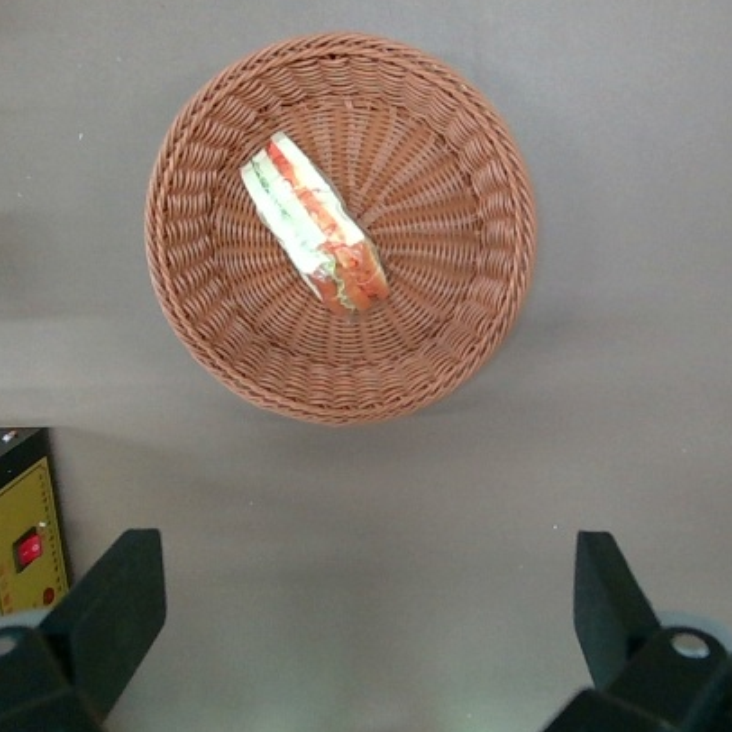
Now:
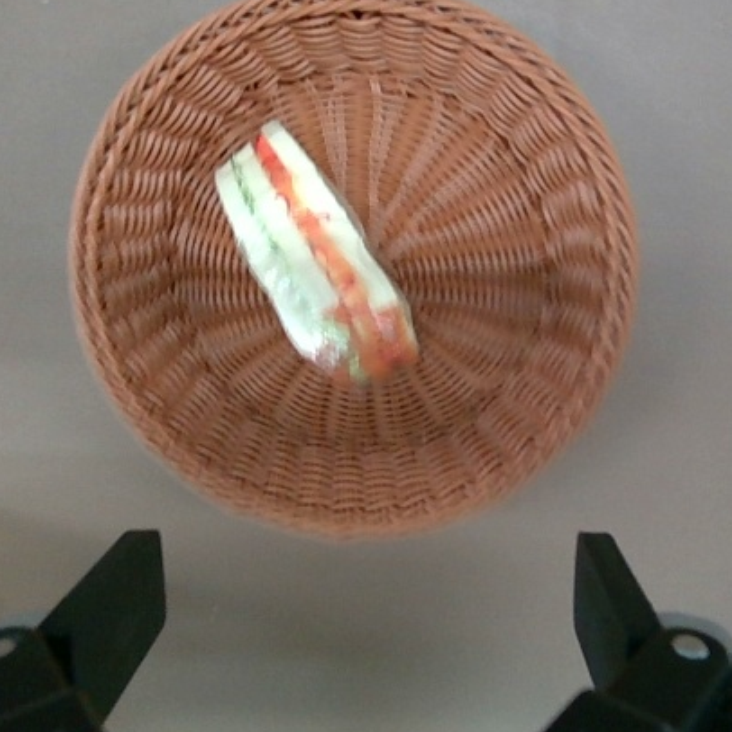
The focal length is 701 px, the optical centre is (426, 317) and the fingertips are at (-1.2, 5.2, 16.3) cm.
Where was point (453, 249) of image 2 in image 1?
[410, 216]
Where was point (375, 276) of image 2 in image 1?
[352, 227]
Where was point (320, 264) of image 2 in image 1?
[313, 219]
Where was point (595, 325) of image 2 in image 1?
[511, 261]
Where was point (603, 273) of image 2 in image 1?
[512, 224]
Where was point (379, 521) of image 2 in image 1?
[367, 412]
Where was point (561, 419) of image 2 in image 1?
[491, 329]
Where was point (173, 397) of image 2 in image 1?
[217, 332]
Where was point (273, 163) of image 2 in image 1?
[280, 159]
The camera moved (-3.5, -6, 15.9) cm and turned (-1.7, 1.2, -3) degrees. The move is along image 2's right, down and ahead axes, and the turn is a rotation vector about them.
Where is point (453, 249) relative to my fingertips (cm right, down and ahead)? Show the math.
In image 1: (410, 216)
Lens distortion: small
Without the rotation = (410, 216) rotated by (1.7, -1.2, 3) degrees = (401, 194)
Disparity in y = 194 - 249 = -55 px
Pixels from centre = 194 - 317 = -123 px
Depth = (focal length · move down - pixels from centre · move ahead) / disparity = (701 · (-6) - (-123) · 15.9) / (-55) = (-4206 - (-1955.7)) / (-55) = -2250.3 / (-55) = 40.9 cm
Right of the camera = (x - centre x) · depth / focal length = (453 - 426) · 40.9 / 701 = 1.6 cm
Down from the camera = (y - centre y) · depth / focal length = (249 - 317) · 40.9 / 701 = -4.0 cm
From the fingertips = (right, down, depth) - fingertips = (1.6, -4.0, 40.9) - (-1.2, 5.2, 16.3) = (2.8, -9.2, 24.6) cm
Would the fingertips close on that exact spot? no
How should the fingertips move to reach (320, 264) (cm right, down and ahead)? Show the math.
In image 1: (313, 219)
Lens distortion: small
Without the rotation = (313, 219) rotated by (1.7, -1.2, 3) degrees = (303, 191)
Disparity in y = 191 - 264 = -73 px
Pixels from centre = 191 - 317 = -126 px
Depth = (focal length · move down - pixels from centre · move ahead) / disparity = (701 · (-6) - (-126) · 15.9) / (-73) = (-4206 - (-2003.4)) / (-73) = -2202.6 / (-73) = 30.2 cm
Right of the camera = (x - centre x) · depth / focal length = (320 - 426) · 30.2 / 701 = -4.6 cm
Down from the camera = (y - centre y) · depth / focal length = (264 - 317) · 30.2 / 701 = -2.3 cm
From the fingertips = (right, down, depth) - fingertips = (-4.6, -2.3, 30.2) - (-1.2, 5.2, 16.3) = (-3.4, -7.5, 13.9) cm
Would the fingertips close on that exact spot? no
